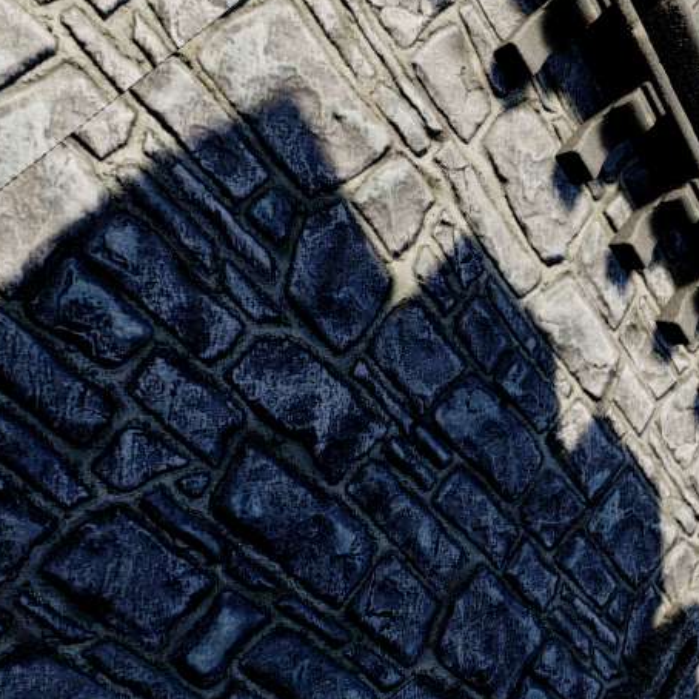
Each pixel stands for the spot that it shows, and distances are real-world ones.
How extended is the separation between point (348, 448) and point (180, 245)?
1.80 metres

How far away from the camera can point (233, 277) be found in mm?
3033

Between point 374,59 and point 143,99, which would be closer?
point 143,99

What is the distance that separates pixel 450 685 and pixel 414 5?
17.2 feet

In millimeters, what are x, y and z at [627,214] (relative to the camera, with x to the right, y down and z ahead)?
(2556, -1267, 4598)

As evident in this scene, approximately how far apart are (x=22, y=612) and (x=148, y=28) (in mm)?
3330

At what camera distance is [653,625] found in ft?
17.9

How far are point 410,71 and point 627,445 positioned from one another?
3961mm

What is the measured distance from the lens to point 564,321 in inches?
173

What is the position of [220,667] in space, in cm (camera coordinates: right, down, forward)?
(-84, 204, 334)

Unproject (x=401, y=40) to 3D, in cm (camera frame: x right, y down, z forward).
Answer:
(36, -220, 334)

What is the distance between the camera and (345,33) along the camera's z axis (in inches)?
124

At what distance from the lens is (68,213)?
8.45 feet

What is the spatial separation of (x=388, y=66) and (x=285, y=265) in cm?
160

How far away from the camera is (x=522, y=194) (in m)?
4.01

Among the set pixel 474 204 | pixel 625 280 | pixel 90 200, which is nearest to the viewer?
pixel 90 200

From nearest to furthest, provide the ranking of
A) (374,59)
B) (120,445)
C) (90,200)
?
(90,200) → (120,445) → (374,59)

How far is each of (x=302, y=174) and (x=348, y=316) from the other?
3.30 feet

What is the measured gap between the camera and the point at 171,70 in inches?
107

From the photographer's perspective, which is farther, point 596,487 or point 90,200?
point 596,487

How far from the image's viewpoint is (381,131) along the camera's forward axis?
3365 millimetres

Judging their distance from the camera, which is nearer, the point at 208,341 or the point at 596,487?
the point at 208,341

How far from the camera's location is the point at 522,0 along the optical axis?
3776 millimetres
